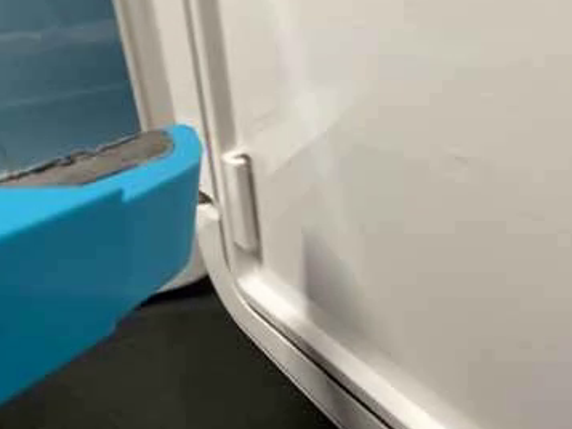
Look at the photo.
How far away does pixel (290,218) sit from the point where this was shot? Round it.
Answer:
0.21 m.
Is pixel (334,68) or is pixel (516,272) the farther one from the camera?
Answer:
Pixel (334,68).
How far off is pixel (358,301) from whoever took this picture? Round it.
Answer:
0.20 m.
